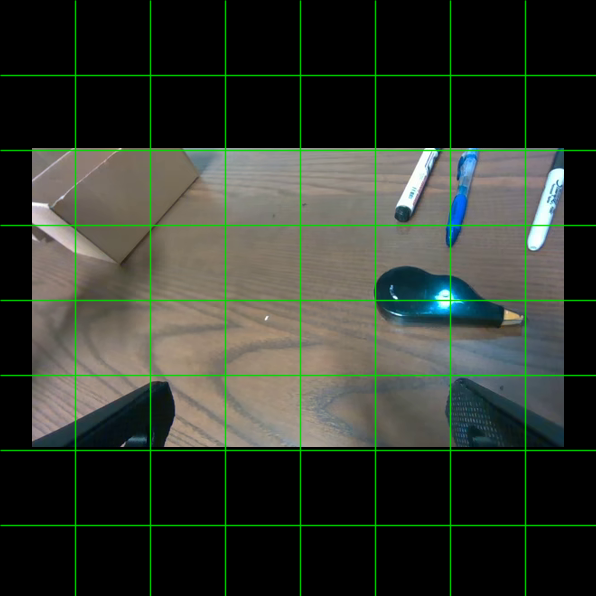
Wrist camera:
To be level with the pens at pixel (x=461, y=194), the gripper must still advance 20.7 centimetres.
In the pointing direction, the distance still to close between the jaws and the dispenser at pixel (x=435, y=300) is 11.3 centimetres.
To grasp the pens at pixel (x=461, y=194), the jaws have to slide right.
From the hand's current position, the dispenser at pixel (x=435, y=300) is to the right.
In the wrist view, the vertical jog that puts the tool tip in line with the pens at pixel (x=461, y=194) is 4.4 centimetres up.
